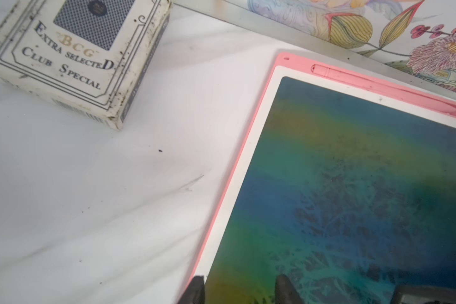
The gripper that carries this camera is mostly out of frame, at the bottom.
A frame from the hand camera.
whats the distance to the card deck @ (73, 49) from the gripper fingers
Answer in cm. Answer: 14.8
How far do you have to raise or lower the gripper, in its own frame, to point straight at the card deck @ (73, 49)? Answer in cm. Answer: up: 9.0
